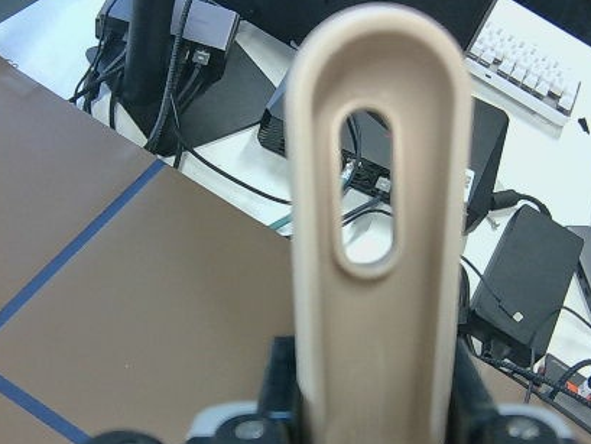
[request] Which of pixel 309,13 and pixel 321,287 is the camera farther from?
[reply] Pixel 309,13.
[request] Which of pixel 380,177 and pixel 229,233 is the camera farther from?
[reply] Pixel 380,177.
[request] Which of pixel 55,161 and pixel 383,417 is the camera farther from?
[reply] Pixel 55,161.
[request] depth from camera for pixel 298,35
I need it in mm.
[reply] 693 millimeters.
